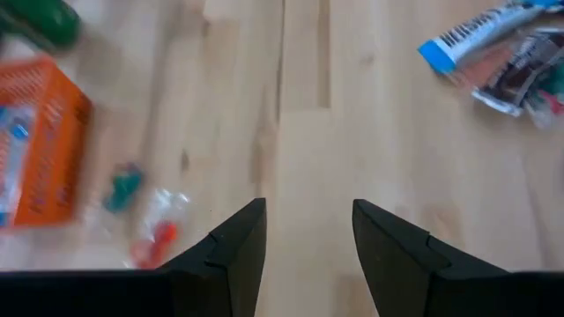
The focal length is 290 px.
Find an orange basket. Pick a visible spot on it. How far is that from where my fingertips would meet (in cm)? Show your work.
Where the fingertips would meet: at (311, 211), depth ≈ 11.0 cm
Orange basket: at (49, 176), depth ≈ 23.6 cm
Ahead = object depth - fingertip depth = 23.6 - 11.0 = 12.6 cm
Right of the fingertips ≈ -20.6 cm
Down from the fingertips ≈ -0.6 cm
Total distance = √(ahead² + right² + down²) = √(12.6² + (-20.6)² + (-0.6)²) = 24.2 cm
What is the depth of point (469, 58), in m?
0.215
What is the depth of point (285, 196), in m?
0.222
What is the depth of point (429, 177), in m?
0.204
